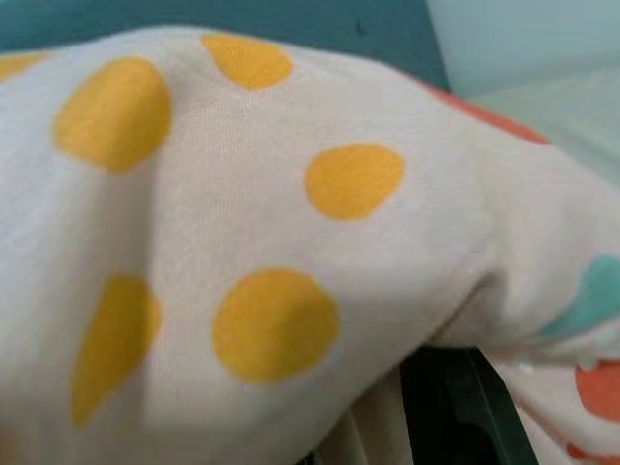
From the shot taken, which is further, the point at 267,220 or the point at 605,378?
the point at 605,378

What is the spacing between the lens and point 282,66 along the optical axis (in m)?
0.071

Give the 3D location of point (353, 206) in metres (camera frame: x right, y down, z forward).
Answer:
(0.006, -0.004, 0.063)

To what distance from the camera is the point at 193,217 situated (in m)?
0.059

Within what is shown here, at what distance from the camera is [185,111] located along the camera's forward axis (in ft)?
0.207

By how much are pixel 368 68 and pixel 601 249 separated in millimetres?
53

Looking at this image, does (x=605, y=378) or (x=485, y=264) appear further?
(x=605, y=378)

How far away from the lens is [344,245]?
0.061 meters

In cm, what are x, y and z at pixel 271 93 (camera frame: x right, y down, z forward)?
(-0.6, -2.2, 6.9)

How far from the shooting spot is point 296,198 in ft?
0.204

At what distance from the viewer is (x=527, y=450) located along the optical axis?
0.064m

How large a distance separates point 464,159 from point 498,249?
0.050 ft

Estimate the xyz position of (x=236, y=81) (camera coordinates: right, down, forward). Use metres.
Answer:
(-0.012, -0.024, 0.068)

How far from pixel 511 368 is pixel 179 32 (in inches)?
3.27

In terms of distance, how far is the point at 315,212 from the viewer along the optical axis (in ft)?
0.203

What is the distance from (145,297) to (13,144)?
0.027 meters

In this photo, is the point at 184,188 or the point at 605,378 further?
the point at 605,378

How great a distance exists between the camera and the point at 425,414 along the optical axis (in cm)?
7.5

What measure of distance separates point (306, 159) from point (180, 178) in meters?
0.018

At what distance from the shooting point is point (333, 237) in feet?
0.201
